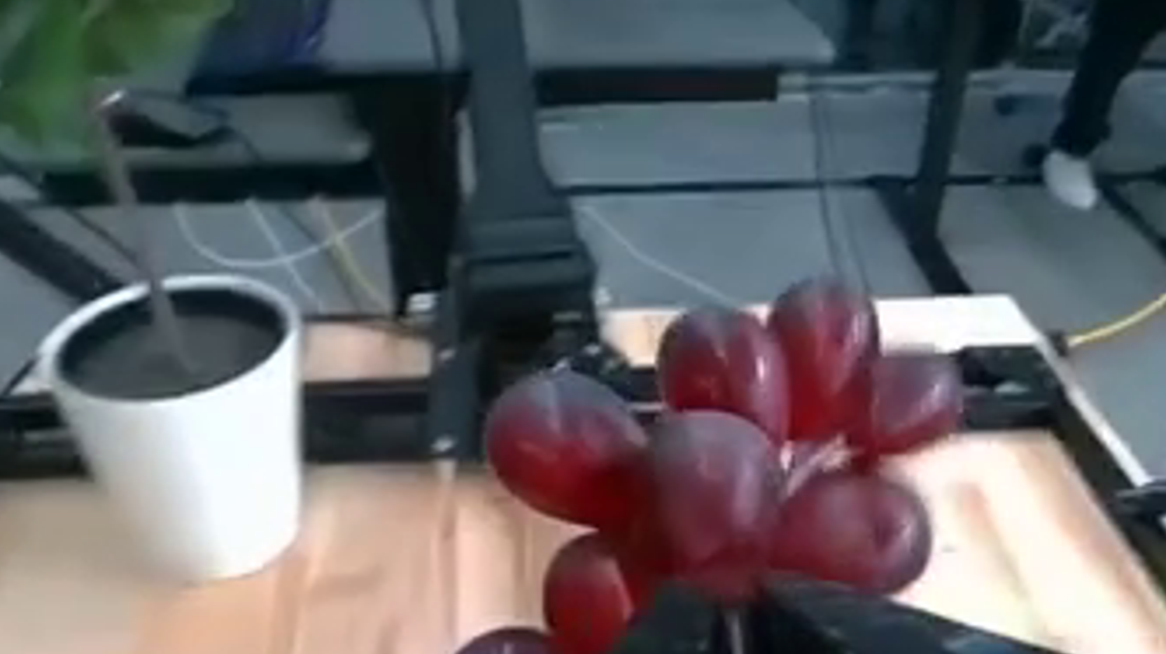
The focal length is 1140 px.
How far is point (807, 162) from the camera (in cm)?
344.8
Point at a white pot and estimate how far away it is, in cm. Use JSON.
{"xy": [183, 421], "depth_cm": 56.9}
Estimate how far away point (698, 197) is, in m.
3.220
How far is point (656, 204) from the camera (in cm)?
316.7
